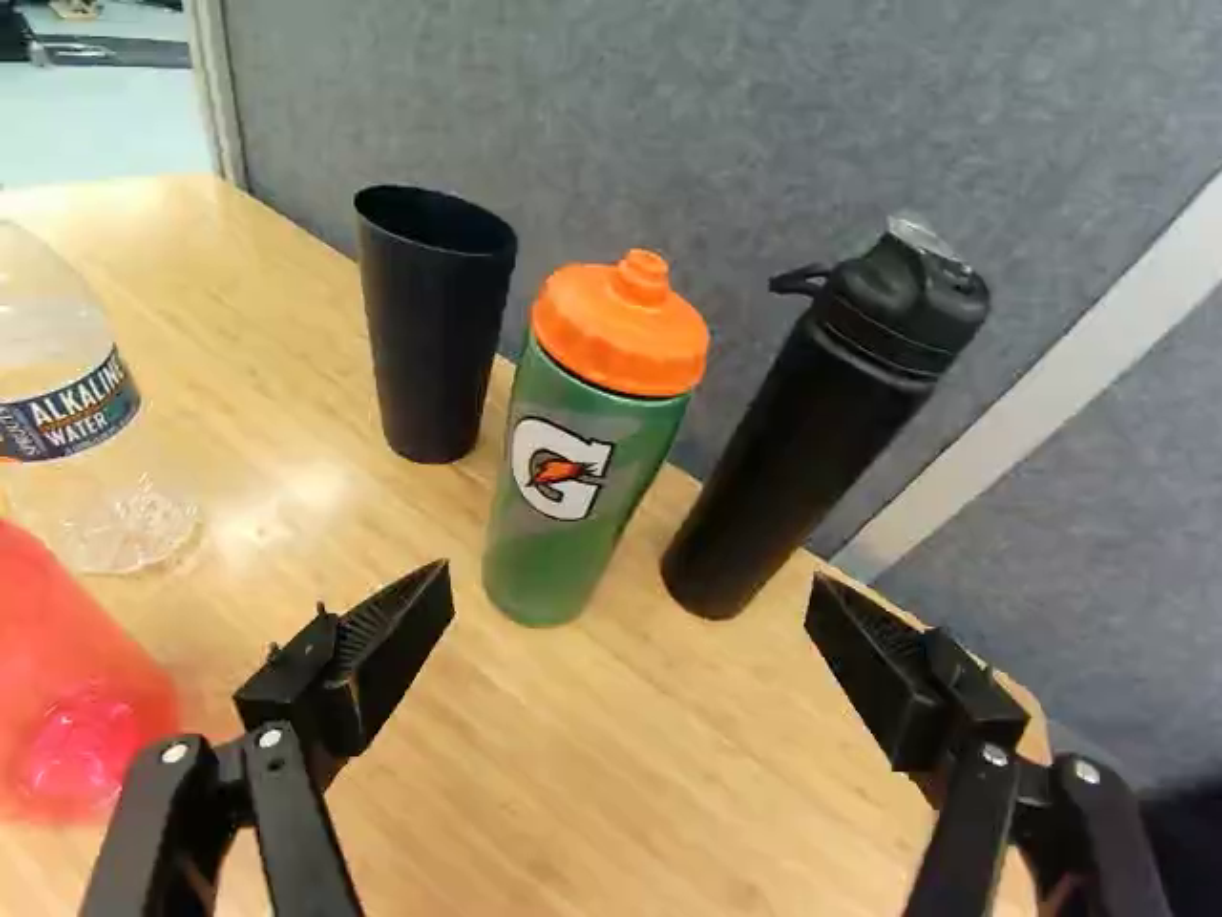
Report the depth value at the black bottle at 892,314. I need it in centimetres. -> The range from the camera to the black bottle at 892,314 is 18 cm.
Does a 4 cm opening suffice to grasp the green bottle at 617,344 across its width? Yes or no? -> No.
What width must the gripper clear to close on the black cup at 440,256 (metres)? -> The true width of the black cup at 440,256 is 0.08 m.
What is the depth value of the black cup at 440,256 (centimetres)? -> From the lens, the black cup at 440,256 is about 24 cm away.
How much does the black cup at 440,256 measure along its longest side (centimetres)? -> The overall length of the black cup at 440,256 works out to 18 cm.
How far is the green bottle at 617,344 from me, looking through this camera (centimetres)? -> Seen from the camera, the green bottle at 617,344 lies at a depth of 15 cm.
